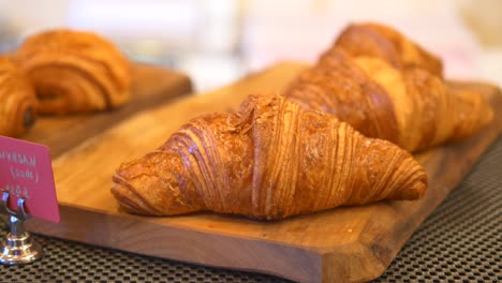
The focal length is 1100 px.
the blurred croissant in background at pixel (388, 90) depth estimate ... 71.7 cm
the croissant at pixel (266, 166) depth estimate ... 61.8 cm
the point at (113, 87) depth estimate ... 82.6 cm
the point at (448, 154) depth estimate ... 74.7 cm
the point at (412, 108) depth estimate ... 72.0 cm
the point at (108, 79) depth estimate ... 82.5 cm
